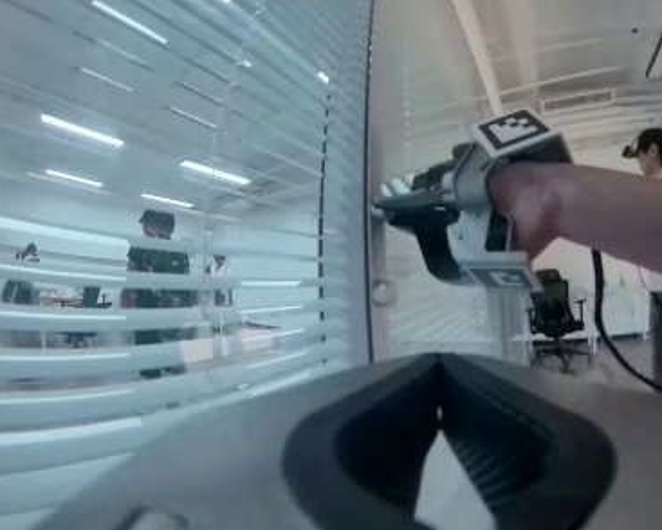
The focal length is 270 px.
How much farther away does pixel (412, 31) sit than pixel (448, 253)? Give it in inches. 9.5 inches
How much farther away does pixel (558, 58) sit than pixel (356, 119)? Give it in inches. 55.4 inches
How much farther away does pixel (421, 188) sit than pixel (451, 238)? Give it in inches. 1.5 inches
